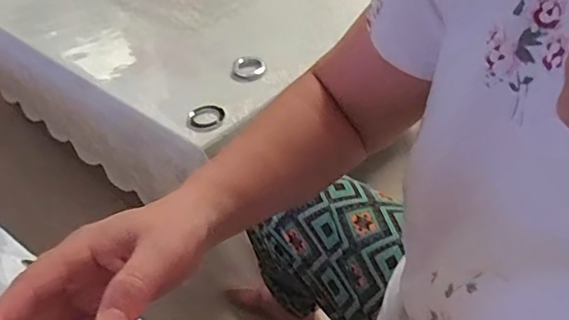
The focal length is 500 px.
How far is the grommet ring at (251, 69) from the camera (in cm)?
93.3
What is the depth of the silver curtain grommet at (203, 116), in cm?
83.9
